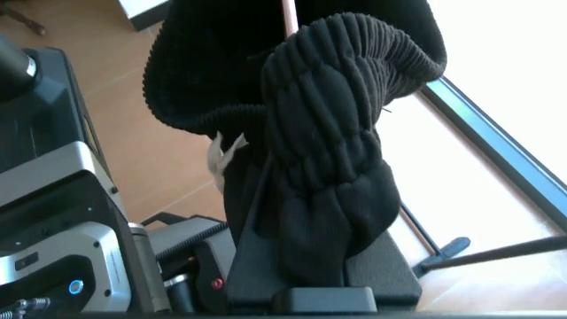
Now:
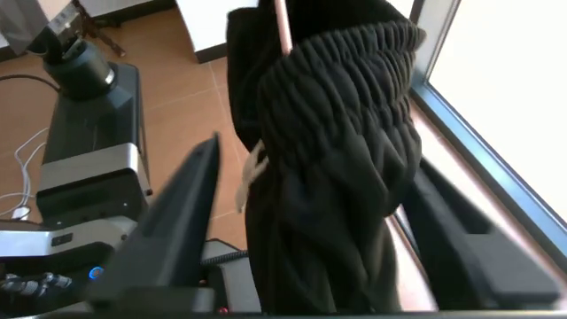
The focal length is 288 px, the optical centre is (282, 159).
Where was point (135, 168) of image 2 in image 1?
[91, 168]
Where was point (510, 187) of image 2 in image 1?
[466, 114]
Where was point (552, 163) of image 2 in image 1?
[500, 85]
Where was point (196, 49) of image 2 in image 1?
[129, 15]
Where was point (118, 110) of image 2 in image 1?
[52, 105]
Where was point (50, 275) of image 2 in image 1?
[23, 301]
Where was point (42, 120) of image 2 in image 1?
out of view
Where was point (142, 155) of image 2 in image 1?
[95, 151]
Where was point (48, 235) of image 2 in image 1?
[8, 259]
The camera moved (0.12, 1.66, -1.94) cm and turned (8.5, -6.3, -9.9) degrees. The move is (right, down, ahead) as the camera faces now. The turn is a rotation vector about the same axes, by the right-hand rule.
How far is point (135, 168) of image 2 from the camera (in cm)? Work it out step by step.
Same point in image 1: (91, 168)
Lens distortion: small
Without the rotation = (91, 168) rotated by (-8.5, 6.3, 9.9) degrees = (130, 180)
Shift in y = 180 - 168 = 12 px
Pixels from centre = 180 - 159 = 21 px
Depth = (focal length · move down - pixels from centre · move ahead) / shift = (288 · 1.66 - 21 · (-1.94)) / 12 = (478.08 - (-40.74)) / 12 = 518.82 / 12 = 43.2 cm
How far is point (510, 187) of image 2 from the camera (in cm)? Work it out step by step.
Same point in image 1: (466, 114)
Lens distortion: small
Without the rotation = (466, 114) rotated by (-8.5, 6.3, 9.9) degrees = (515, 193)
Shift in y = 193 - 187 = 6 px, too small to triangulate
Estimated depth ≈ 114.2 cm
